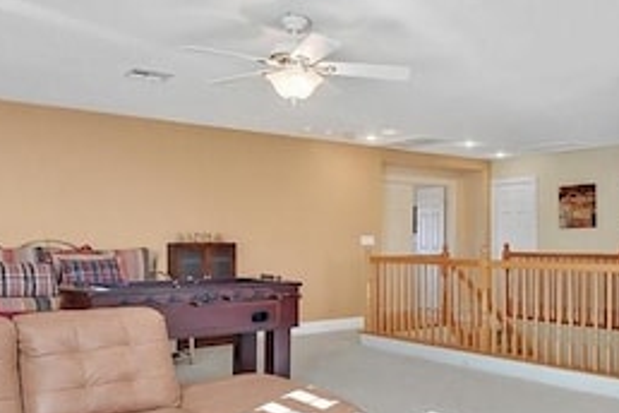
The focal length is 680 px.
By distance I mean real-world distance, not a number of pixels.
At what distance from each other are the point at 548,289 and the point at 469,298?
94cm

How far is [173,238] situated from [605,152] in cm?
573

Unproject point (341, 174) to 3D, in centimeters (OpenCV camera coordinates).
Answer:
(47, -40, 881)

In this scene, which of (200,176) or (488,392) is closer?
(488,392)

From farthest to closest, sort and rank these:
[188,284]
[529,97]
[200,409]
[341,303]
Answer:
[341,303]
[529,97]
[188,284]
[200,409]

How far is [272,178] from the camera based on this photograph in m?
8.28

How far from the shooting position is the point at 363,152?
8983 millimetres

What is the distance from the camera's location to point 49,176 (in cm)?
702

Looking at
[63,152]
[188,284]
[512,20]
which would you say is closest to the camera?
[512,20]

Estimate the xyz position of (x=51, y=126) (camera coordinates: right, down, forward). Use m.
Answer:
(-2.43, -0.75, 7.08)

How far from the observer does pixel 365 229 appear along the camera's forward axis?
29.5 feet

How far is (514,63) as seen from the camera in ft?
15.8

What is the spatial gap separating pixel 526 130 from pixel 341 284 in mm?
3001

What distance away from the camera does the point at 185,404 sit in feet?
9.86

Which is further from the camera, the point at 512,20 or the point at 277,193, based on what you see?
the point at 277,193

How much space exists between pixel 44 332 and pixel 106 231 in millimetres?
4467

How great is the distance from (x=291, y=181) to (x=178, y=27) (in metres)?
4.26

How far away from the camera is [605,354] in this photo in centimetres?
523

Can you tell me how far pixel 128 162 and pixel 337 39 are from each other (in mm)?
3743

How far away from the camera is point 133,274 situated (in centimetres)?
690

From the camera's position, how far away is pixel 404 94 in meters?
5.85

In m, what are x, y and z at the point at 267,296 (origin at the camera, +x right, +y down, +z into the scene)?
(-0.26, 0.62, 4.69)

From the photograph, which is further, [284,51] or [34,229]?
[34,229]
